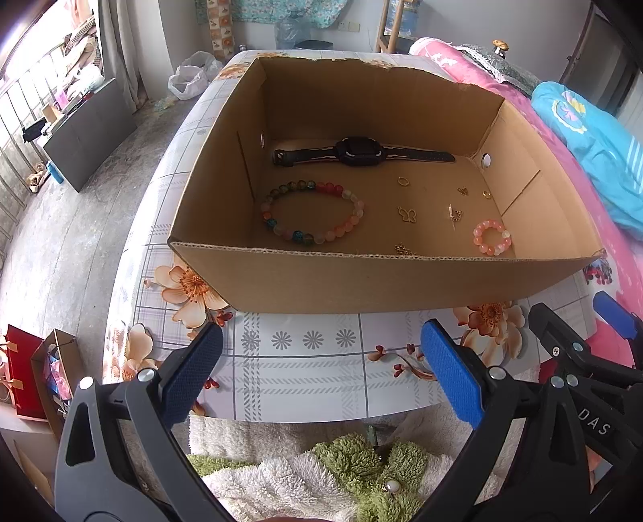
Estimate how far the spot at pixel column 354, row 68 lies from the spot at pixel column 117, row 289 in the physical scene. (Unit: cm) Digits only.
32.8

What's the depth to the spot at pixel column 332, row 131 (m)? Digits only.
0.268

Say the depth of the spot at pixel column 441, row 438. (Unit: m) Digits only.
0.208

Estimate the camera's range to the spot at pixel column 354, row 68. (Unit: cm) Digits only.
19.6

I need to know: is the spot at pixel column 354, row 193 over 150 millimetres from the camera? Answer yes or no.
Yes

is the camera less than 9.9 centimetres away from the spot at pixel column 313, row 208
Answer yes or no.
No

